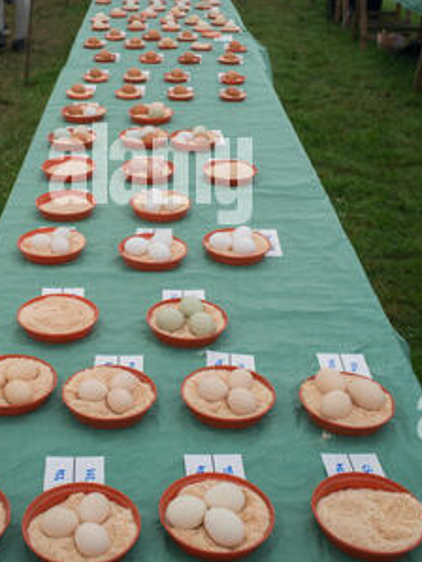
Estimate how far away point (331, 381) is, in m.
1.523
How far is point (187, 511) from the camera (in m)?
1.221
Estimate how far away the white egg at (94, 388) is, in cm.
149.3
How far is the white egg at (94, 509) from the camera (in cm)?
123.6
